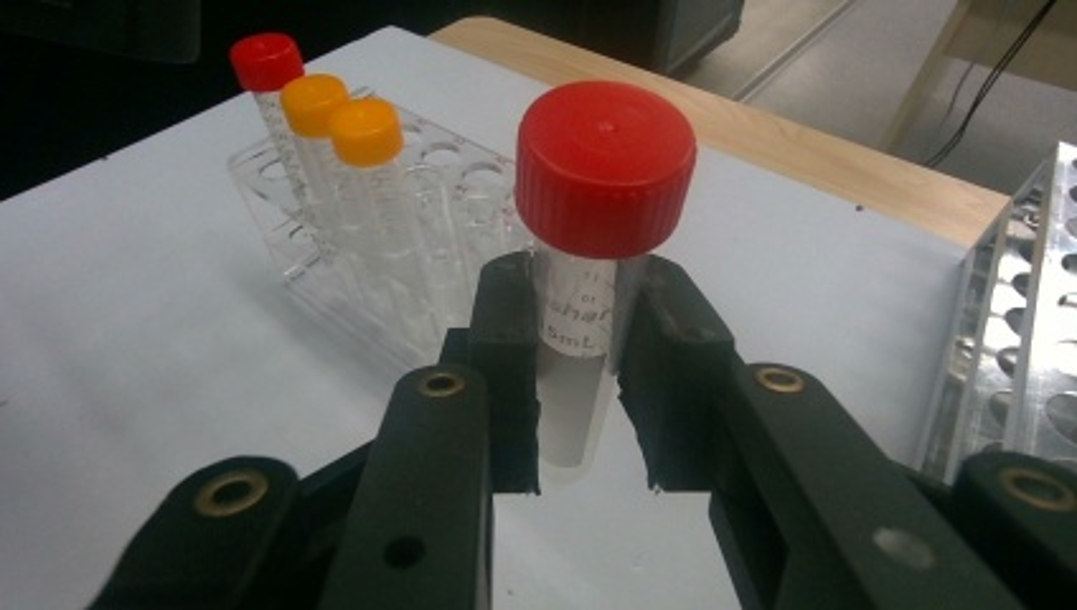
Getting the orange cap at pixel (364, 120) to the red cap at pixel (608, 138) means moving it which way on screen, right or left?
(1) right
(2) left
1
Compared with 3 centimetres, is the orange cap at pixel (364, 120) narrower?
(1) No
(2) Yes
2
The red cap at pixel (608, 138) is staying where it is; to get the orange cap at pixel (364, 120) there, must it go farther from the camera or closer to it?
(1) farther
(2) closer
2
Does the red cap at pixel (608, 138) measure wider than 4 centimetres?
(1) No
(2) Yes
1
